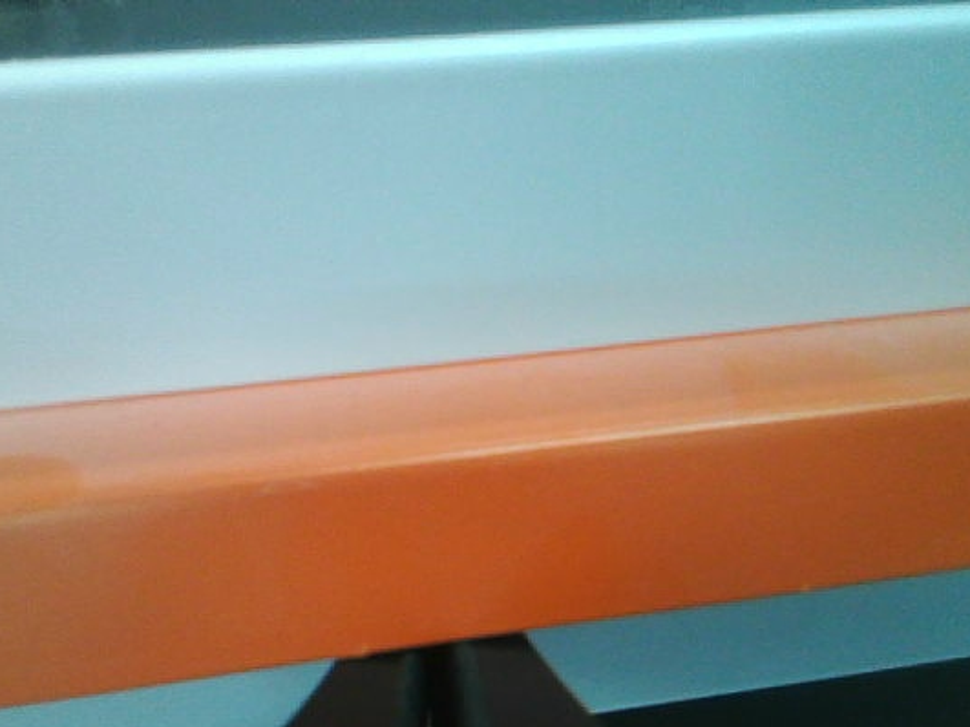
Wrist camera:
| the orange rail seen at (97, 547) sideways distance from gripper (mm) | 32 left |
